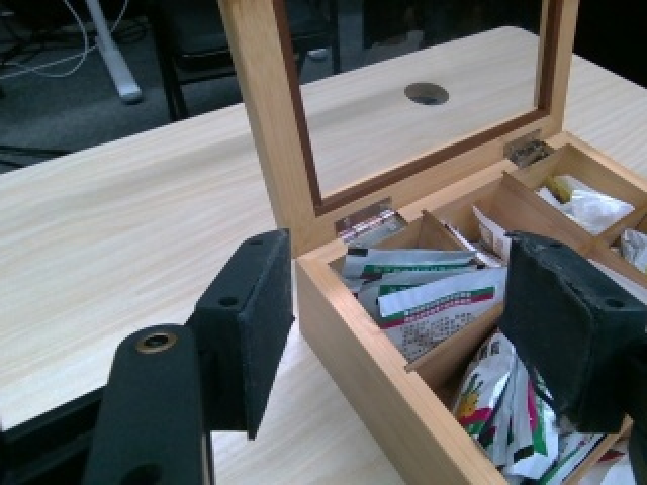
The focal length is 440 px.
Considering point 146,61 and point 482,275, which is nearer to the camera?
point 482,275

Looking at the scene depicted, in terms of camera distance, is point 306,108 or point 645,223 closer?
point 306,108

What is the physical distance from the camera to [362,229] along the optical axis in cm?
24.1

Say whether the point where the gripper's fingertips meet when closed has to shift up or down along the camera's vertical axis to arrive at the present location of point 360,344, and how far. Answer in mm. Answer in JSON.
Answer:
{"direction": "down", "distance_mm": 38}

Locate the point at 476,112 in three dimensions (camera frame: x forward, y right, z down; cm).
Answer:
(26.7, 9.6, -8.2)

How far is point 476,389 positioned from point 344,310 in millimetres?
69

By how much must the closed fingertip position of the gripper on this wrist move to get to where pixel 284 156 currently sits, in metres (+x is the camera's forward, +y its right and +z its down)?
(0.091, -0.038, -0.047)

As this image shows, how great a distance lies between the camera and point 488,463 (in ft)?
0.519

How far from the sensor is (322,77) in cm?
21.0

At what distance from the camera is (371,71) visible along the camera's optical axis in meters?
0.223

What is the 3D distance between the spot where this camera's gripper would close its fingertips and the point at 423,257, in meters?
0.108

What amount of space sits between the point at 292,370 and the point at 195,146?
0.786 feet

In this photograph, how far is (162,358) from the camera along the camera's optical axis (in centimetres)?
6.6

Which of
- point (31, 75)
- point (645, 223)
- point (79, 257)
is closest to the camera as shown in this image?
point (645, 223)

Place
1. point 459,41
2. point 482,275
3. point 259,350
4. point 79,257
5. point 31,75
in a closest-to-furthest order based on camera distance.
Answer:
point 259,350, point 482,275, point 459,41, point 79,257, point 31,75

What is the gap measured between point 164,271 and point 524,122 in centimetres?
26.8

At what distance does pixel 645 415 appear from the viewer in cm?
6.4

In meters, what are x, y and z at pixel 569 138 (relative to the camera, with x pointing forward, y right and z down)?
(0.300, 0.177, -0.075)

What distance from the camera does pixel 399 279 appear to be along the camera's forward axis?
214mm

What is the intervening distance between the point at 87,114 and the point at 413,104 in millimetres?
1577

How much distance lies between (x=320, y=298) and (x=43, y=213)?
25.5 centimetres

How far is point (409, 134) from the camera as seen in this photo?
0.248m

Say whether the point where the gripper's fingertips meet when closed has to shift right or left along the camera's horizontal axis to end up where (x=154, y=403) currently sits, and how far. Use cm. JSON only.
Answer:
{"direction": "left", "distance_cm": 4.1}

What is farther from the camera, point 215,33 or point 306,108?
point 215,33

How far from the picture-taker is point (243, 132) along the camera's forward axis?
426 mm

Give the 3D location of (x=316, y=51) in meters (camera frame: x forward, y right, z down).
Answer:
(0.204, -0.003, -0.088)

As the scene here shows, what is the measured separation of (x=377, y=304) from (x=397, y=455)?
8.1 centimetres
